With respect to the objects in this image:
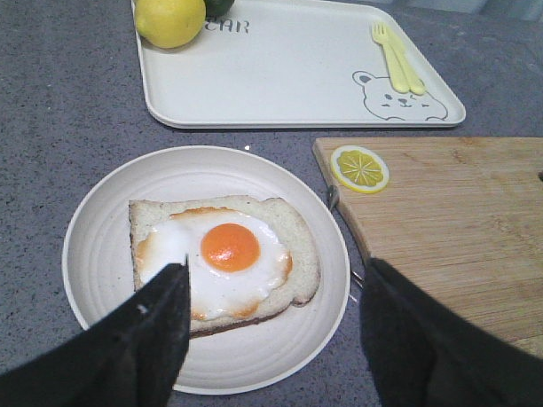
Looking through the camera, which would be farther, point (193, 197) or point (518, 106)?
point (518, 106)

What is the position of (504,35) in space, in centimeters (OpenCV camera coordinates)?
(40.0, -28.9, 74.0)

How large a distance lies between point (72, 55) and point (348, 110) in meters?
0.298

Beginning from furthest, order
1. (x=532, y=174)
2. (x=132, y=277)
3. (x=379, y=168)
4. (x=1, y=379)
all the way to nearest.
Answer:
(x=532, y=174)
(x=379, y=168)
(x=132, y=277)
(x=1, y=379)

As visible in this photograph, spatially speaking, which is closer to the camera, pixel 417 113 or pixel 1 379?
pixel 1 379

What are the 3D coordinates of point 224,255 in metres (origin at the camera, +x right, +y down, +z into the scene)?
(-0.033, 0.036, 0.305)

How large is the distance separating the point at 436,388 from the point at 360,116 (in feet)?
1.438

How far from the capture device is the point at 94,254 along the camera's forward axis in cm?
30.2

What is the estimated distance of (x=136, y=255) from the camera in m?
0.292

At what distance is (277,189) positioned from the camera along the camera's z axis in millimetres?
371

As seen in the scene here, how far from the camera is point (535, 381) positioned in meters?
0.066

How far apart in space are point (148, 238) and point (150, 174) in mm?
70

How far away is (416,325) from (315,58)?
1.667 ft

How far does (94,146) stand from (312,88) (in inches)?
9.97

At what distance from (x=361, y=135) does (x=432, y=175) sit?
87mm

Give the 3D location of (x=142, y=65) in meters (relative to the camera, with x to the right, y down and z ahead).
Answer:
(-0.129, -0.138, 0.432)

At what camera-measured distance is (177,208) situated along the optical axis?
1.075 feet

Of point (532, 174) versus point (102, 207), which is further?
point (532, 174)

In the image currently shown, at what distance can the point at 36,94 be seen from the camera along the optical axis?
1.301ft

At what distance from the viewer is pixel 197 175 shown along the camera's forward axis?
368 mm

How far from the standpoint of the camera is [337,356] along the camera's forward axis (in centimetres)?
30.9

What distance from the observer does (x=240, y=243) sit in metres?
0.313

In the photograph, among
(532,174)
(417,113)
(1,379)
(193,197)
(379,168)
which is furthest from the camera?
(417,113)
